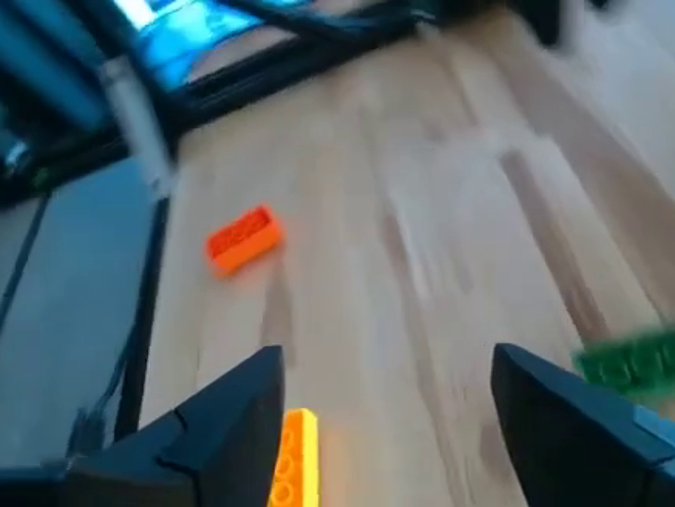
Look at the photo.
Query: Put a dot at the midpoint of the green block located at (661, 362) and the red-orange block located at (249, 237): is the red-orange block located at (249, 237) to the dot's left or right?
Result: left
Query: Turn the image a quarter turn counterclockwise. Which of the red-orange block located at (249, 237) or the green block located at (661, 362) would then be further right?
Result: the green block
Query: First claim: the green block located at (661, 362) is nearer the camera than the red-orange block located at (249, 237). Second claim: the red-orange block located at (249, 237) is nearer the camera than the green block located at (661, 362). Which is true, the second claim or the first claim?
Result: the first claim
